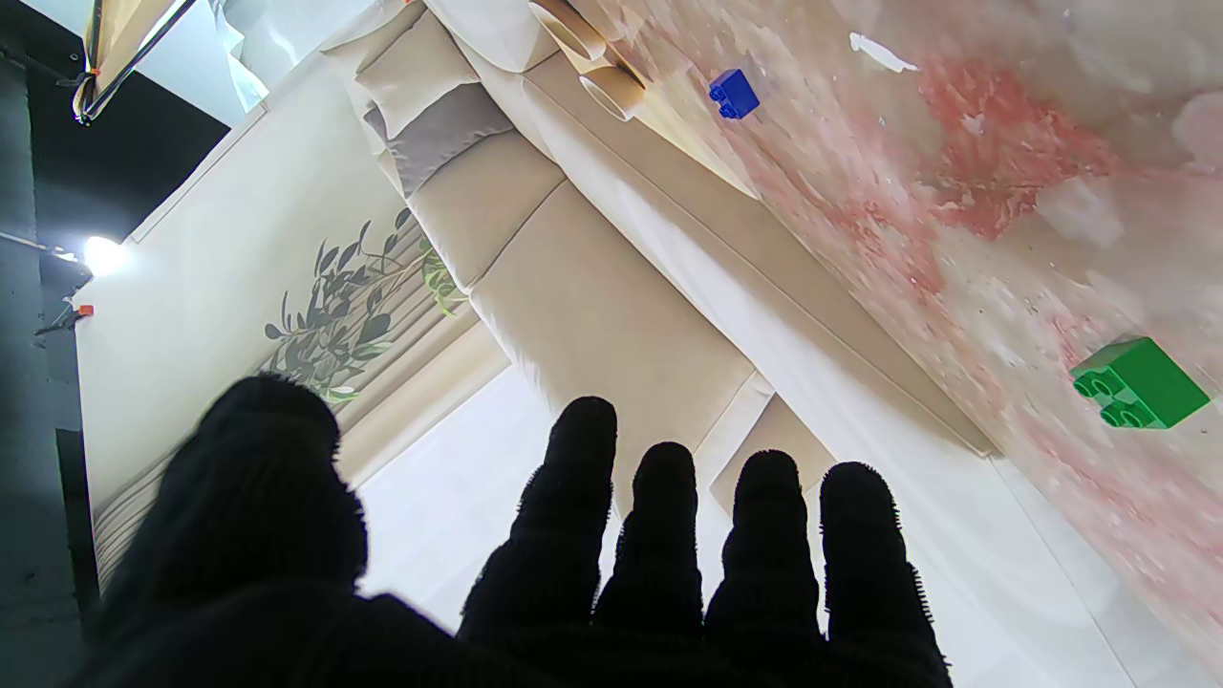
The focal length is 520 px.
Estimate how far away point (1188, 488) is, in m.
0.251
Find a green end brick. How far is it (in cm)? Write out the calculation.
Location: (1144, 393)
Edge pixels: (1105, 421), (1168, 357)
Span in pixels = √((1168 − 1105)² + (421 − 357)²) = 90 px
True span ≈ 3.5 cm
Depth = focal length × true span / span in pixels = 520 × 3.5 / 90 = 20.2 cm
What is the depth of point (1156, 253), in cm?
17.6
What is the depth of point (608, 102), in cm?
71.1
